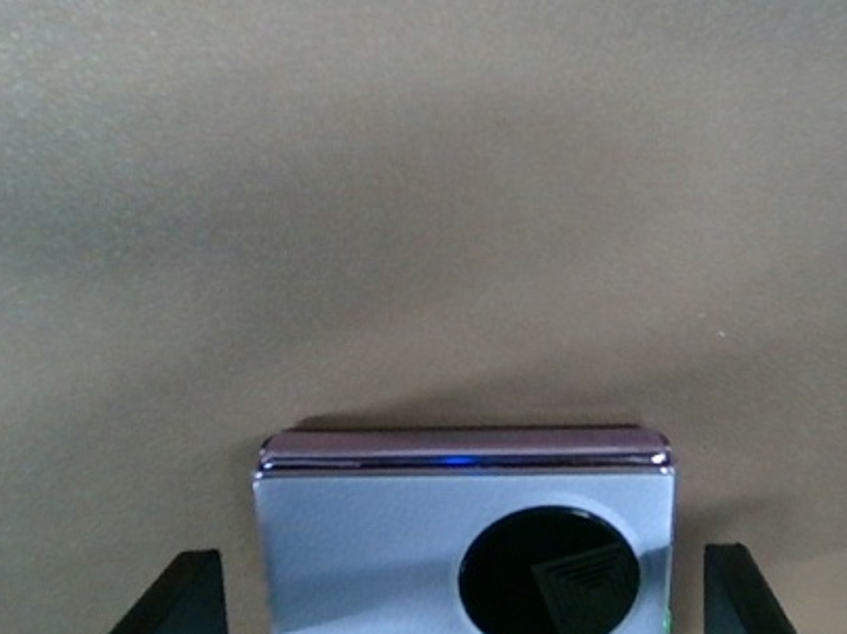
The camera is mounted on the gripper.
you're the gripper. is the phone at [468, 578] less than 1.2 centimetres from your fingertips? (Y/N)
N
